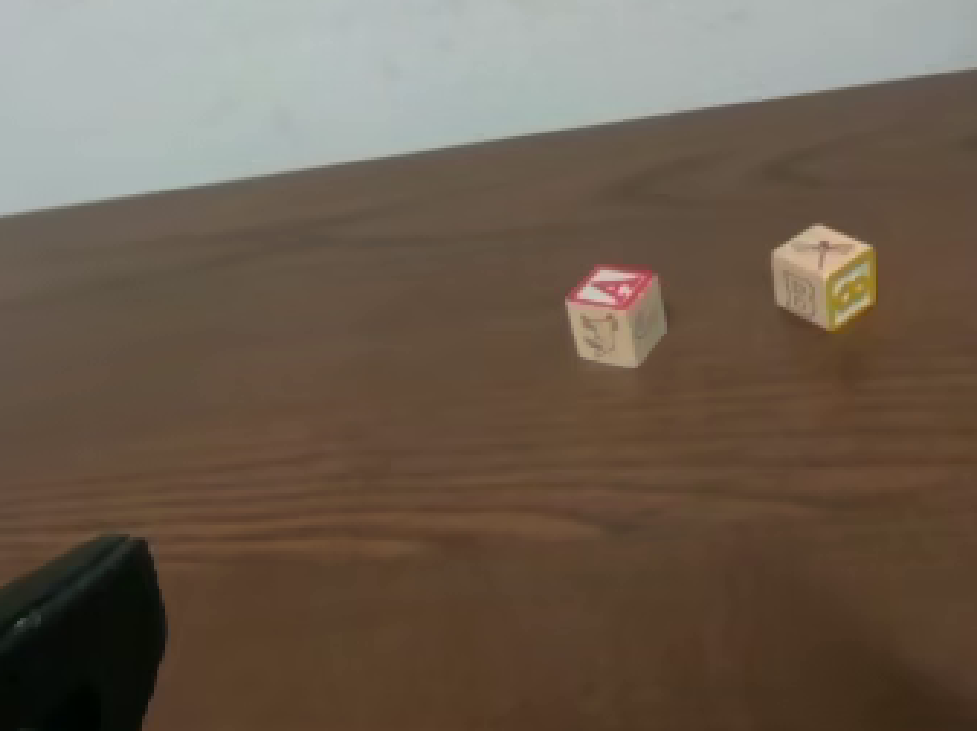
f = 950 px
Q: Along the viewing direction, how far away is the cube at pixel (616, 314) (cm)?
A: 38.2 cm
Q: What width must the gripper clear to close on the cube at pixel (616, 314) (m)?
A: 0.041 m
